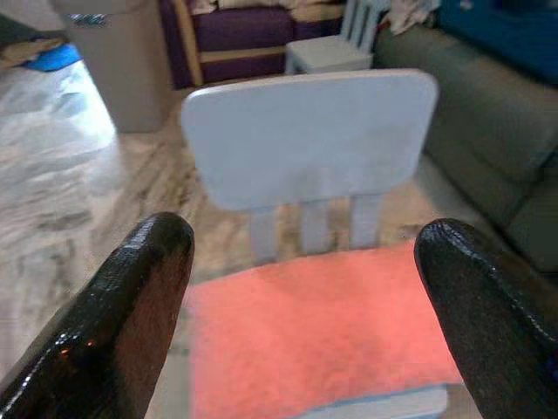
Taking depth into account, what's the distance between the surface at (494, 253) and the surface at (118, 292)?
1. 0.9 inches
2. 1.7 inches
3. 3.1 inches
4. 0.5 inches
3.

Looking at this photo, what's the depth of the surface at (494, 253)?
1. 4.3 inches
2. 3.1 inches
2.

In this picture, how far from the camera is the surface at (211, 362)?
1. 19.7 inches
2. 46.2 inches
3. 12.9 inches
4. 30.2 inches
1.

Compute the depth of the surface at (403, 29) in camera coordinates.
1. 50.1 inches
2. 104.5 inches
1.

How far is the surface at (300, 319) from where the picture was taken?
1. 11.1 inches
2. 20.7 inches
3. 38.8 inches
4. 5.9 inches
2.

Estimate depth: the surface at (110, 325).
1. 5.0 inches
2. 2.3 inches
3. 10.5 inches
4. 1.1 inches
2.

